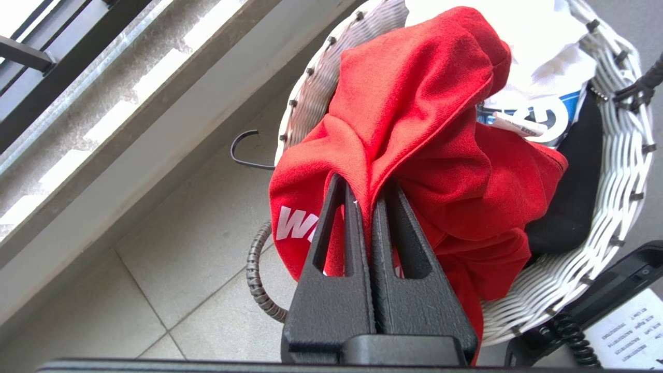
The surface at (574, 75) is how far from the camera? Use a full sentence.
Looking through the camera, the surface at (574, 75) is about 30.6 centimeters away.

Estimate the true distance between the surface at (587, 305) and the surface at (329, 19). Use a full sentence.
A straight line from the surface at (587, 305) to the surface at (329, 19) would be 58.3 centimeters long.

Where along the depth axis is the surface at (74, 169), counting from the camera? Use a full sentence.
From the viewpoint of this photo, the surface at (74, 169) is 50.3 centimeters away.

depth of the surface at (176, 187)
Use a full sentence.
Looking through the camera, the surface at (176, 187) is about 76.7 centimeters away.

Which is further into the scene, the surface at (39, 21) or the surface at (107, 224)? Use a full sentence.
Ranking the surface at (39, 21) and the surface at (107, 224) by depth, the farther comes out as the surface at (107, 224).

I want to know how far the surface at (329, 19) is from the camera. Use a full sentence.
Seen from the camera, the surface at (329, 19) lies at a depth of 60.9 centimeters.

